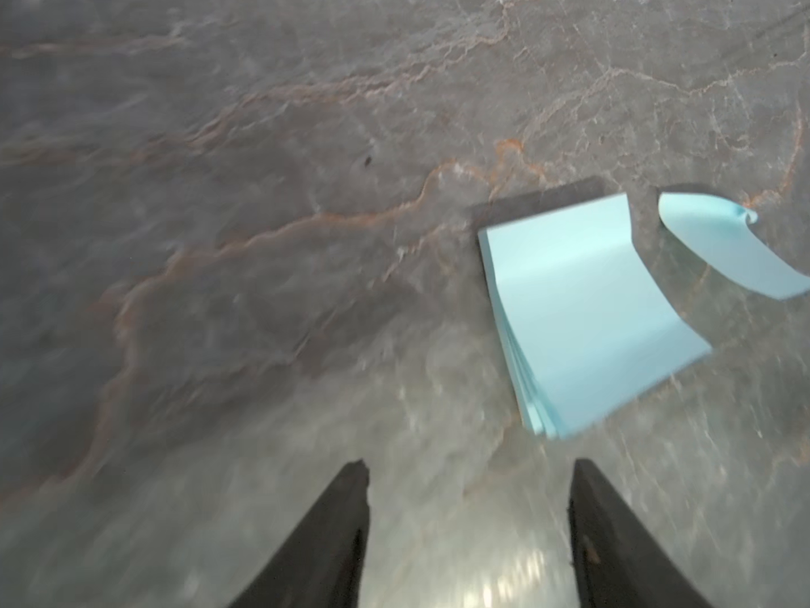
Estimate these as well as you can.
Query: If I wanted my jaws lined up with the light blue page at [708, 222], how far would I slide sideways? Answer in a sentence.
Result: It's 0.129 m to the right.
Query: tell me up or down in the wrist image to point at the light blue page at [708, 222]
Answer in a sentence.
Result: It's up.
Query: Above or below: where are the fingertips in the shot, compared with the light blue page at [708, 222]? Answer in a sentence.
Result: The fingertips appear below the light blue page at [708, 222] in the shot.
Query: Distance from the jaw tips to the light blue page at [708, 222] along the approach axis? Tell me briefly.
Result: Still 0.125 m.
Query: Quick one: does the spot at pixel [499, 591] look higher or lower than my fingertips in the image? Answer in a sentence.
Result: The spot at pixel [499, 591] is lower in the image.
